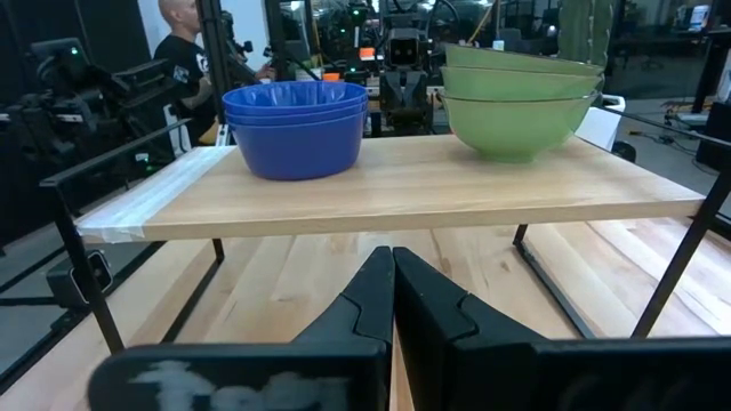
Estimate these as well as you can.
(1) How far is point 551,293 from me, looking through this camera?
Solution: About 0.369 m.
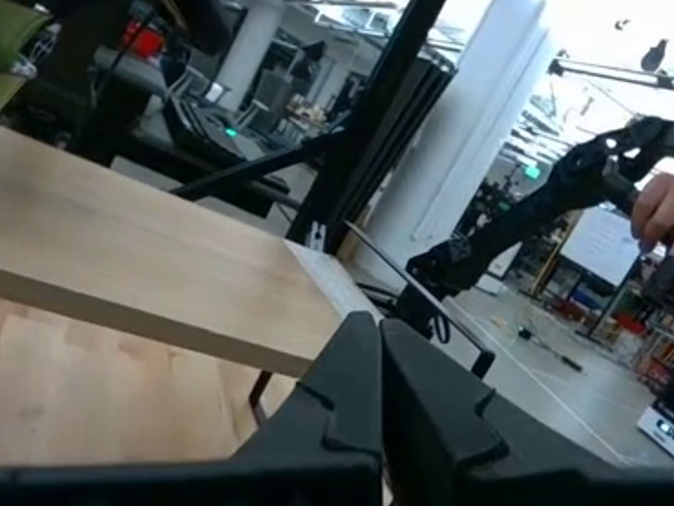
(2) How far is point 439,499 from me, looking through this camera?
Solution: About 0.067 m.
